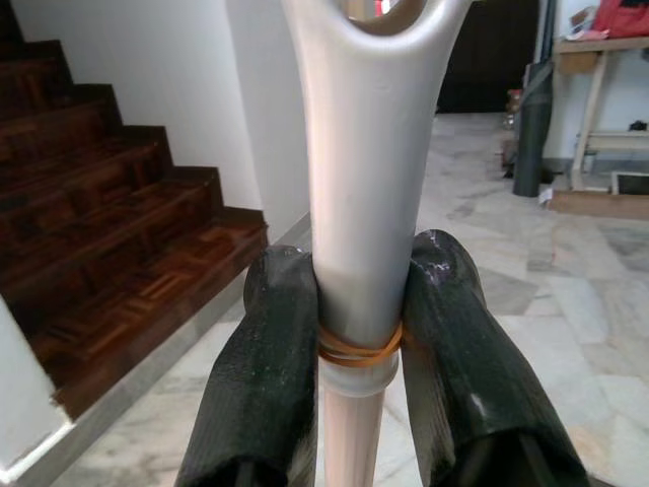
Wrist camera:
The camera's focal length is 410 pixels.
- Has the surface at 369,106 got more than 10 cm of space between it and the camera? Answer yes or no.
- no
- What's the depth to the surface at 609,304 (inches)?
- 49.5 in
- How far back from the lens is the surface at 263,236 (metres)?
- 1.577 m
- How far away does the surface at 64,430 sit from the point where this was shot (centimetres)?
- 91.9 cm
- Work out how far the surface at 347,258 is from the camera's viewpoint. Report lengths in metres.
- 0.077 m
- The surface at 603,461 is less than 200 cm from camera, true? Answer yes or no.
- yes
